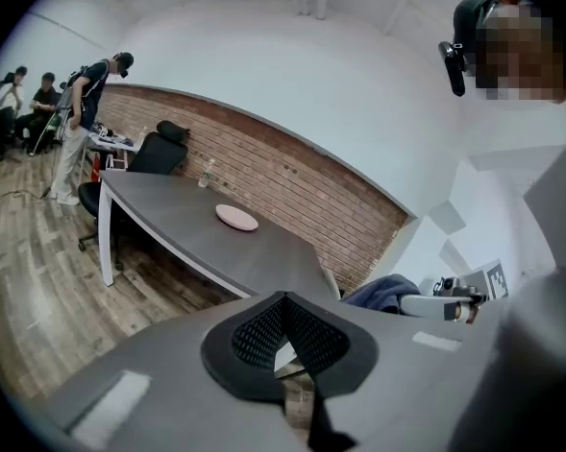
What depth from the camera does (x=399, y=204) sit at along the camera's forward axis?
991 mm

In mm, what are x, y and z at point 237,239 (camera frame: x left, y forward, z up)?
(199, 622, -60)

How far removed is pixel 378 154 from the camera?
0.882m

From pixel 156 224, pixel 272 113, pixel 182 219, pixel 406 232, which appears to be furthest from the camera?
pixel 406 232

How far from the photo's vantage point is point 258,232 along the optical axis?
0.820 metres

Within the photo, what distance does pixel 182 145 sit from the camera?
1.000 meters

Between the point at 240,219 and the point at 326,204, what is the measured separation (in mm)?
671

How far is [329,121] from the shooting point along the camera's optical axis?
861 mm

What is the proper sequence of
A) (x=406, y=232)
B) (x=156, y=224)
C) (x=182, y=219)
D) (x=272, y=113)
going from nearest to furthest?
(x=156, y=224) < (x=182, y=219) < (x=272, y=113) < (x=406, y=232)

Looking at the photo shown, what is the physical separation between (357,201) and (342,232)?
0.290m

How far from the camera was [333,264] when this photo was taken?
1.211m

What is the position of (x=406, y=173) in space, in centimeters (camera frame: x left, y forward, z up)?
(-95.5, 88.6, 40.8)

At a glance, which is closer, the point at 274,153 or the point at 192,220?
the point at 192,220

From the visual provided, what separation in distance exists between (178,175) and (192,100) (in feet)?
2.479

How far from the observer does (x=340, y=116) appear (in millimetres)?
846

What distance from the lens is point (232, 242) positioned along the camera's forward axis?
57.3 centimetres

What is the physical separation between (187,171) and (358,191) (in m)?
1.488

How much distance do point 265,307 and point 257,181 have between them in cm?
112.2

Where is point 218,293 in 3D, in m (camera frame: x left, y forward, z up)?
(0.562, 1.145, -0.590)

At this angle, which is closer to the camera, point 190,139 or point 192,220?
point 192,220

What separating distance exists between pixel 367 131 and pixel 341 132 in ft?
0.674

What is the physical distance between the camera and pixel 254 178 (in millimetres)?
1109

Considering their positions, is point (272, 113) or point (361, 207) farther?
point (361, 207)
